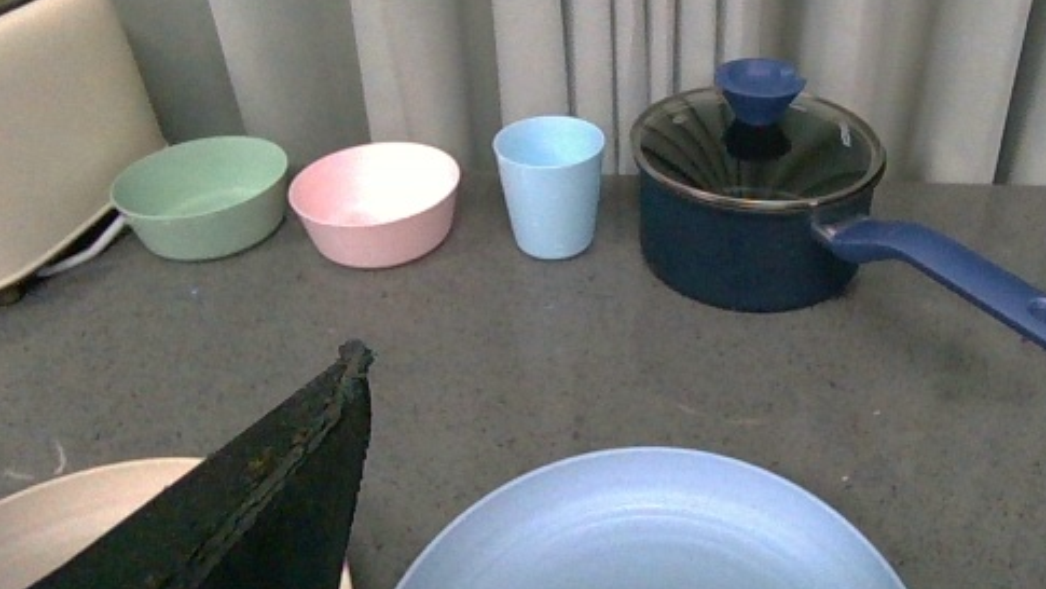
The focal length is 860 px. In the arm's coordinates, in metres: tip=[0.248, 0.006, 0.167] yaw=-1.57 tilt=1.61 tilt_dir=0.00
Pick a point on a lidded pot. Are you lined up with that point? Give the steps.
Lidded pot: pixel (758, 206)
Spot straight below the gripper: below the picture
Offset right in the picture ≈ 0.053 m
Offset up in the picture ≈ 0.374 m
Picture right, in the arm's axes = (cos(yaw), sin(yaw)) = (cos(-1.57), sin(-1.57)) = (0.001, -1.000)
Picture up, in the arm's axes = (-sin(yaw), cos(yaw)) = (1.000, 0.001)
Move = offset right × picture right + offset up × picture up = 0.053 × (0.001, -1.000) + 0.374 × (1.000, 0.001) = (0.374, -0.053) m
New position = tip + move = (0.248, 0.006) + (0.374, -0.053) = (0.622, -0.047) m
Length of the move = √(0.374² + (-0.053)²) = 0.378 m
Lined up (within 0.02 m)? 0.378 ≥ 0.02, so no
